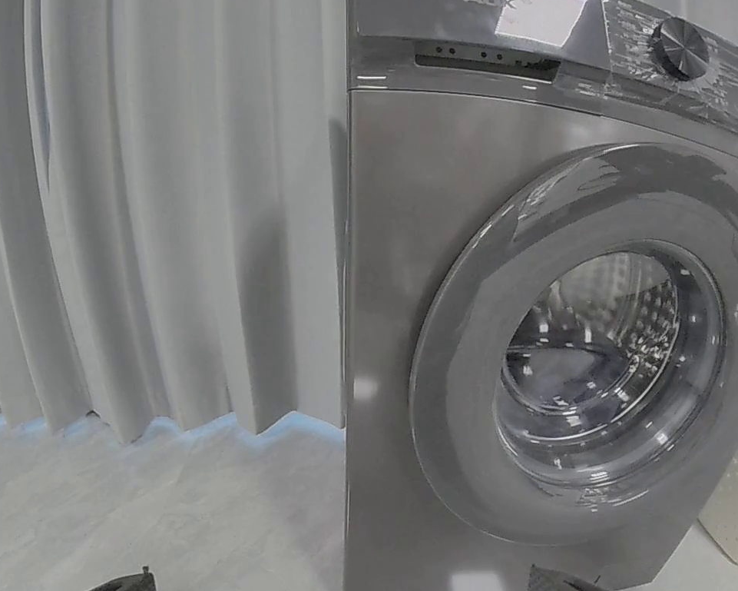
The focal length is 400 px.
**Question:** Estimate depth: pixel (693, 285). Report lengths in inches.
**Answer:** 15.5in

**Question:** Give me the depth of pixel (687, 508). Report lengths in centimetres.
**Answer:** 48.3cm

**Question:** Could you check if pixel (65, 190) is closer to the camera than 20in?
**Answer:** No

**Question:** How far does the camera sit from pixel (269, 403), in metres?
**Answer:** 0.984m

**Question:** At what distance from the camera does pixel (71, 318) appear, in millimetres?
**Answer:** 859mm

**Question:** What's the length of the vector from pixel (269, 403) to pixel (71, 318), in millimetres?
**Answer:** 569mm

